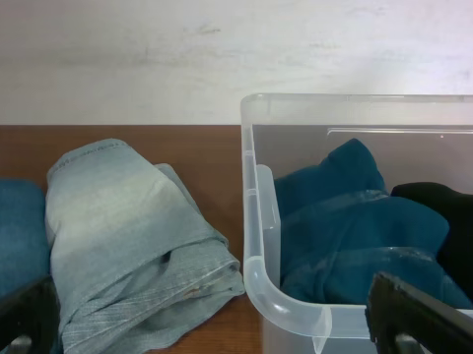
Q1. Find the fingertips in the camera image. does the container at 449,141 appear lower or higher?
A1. higher

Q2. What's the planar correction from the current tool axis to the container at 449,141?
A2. right by 0.26 m / down by 0.05 m

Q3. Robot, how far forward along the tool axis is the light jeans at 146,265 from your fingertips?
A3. 0.13 m

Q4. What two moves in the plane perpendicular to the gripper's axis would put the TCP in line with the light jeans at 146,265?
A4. left by 0.06 m / down by 0.11 m

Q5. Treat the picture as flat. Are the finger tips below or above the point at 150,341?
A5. above

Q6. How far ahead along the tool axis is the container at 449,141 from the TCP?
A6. 0.27 m

